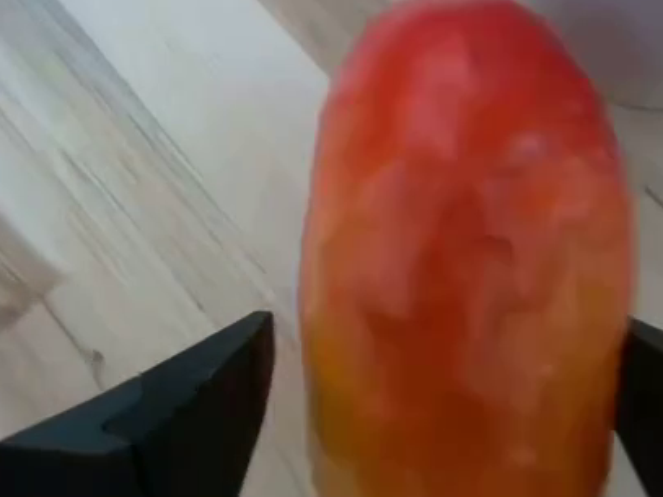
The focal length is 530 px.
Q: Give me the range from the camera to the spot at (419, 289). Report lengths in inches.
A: 3.0 in, roughly.
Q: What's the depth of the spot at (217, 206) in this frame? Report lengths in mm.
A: The spot at (217, 206) sits about 150 mm away.
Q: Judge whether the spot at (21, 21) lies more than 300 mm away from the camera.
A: Nope.
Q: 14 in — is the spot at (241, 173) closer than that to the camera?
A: Yep.
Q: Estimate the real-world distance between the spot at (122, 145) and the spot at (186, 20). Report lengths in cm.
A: approx 4.2 cm
